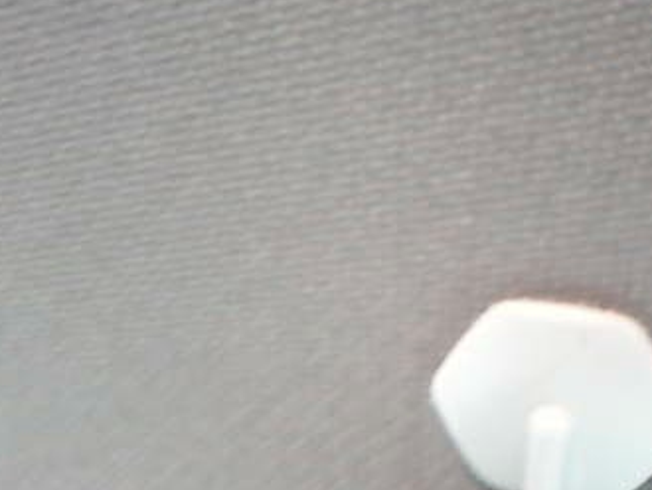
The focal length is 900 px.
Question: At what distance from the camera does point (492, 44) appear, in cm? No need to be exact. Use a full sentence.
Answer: The distance from the camera to point (492, 44) is 10 centimeters.

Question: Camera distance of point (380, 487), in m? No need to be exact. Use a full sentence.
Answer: Along the camera's viewing axis, point (380, 487) is 0.13 meters out.

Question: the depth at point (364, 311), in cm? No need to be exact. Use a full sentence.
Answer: From the lens, point (364, 311) is about 12 centimeters away.

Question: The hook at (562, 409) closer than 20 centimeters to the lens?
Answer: Yep.

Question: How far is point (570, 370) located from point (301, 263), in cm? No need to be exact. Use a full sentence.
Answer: The direct distance between point (570, 370) and point (301, 263) works out to 4 centimeters.

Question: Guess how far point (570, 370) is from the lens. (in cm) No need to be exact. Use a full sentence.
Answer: Point (570, 370) is at a depth of 11 centimeters.

